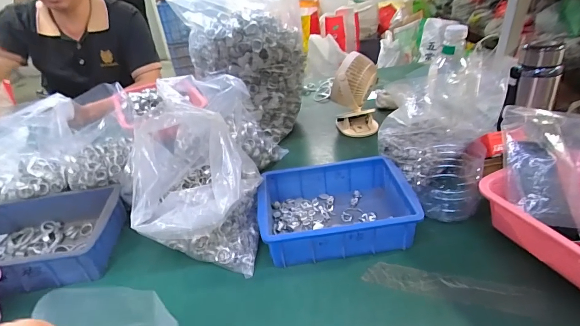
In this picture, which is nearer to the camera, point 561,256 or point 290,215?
point 561,256

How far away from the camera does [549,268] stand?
45.8 cm

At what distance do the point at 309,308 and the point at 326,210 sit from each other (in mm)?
194

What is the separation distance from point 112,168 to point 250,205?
0.932 ft

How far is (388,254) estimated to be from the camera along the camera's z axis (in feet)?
1.68

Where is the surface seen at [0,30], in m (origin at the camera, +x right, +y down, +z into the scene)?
(-0.902, -0.412, 1.062)

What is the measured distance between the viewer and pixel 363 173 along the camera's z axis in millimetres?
628

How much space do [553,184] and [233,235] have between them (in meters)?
0.49

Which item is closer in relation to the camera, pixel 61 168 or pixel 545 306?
pixel 545 306

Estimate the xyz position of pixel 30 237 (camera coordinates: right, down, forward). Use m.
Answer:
(-0.474, 0.136, 0.620)

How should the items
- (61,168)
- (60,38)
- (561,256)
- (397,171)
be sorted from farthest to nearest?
(60,38)
(61,168)
(397,171)
(561,256)

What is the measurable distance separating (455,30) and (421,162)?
0.869ft

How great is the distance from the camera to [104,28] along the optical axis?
3.567 feet

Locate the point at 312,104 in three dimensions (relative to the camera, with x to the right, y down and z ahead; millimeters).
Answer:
(67, -175, 1010)

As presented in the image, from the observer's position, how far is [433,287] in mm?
463

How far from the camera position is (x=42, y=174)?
0.65 meters

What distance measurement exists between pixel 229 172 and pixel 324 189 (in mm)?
222

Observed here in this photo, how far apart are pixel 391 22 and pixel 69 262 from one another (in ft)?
8.89

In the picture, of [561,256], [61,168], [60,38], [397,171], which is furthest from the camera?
[60,38]

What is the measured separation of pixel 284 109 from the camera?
0.84 metres

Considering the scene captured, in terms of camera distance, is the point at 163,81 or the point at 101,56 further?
the point at 101,56

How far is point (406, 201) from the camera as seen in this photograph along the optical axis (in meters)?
0.52

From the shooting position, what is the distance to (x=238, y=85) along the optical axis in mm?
625
